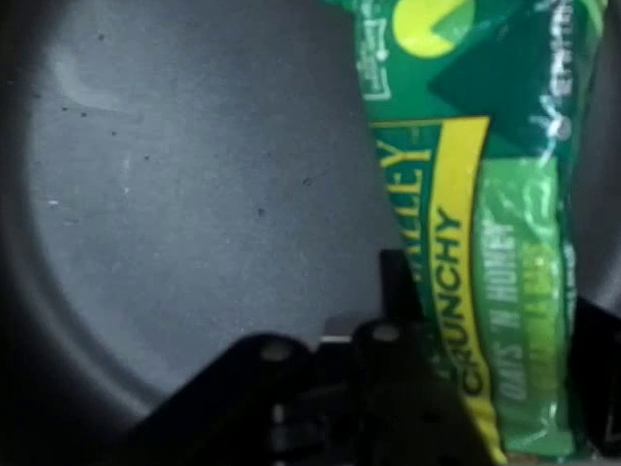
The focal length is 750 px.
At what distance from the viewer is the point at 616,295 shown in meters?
0.285

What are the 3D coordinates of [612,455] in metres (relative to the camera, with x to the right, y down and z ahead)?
(0.043, 0.032, 0.108)

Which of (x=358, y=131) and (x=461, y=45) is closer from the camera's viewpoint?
(x=461, y=45)

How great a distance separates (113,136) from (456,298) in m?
0.156

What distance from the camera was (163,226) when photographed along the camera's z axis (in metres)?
0.265

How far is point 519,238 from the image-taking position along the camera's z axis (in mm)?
124

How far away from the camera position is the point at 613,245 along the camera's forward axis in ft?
0.919

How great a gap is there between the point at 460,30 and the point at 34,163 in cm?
17.6

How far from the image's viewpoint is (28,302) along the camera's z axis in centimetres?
26.0

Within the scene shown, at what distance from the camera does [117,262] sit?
267mm

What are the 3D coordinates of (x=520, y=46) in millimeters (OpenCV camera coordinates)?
(31, -28, 112)

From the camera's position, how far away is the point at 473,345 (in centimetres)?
13.4

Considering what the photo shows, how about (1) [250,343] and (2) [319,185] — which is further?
(2) [319,185]

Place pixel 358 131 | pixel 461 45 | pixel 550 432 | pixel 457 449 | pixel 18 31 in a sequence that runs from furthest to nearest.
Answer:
pixel 358 131 > pixel 18 31 > pixel 550 432 > pixel 461 45 > pixel 457 449

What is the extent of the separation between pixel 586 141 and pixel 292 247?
0.366 ft

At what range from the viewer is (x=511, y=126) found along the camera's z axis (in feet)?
0.384

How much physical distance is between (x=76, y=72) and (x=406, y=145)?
0.152 meters

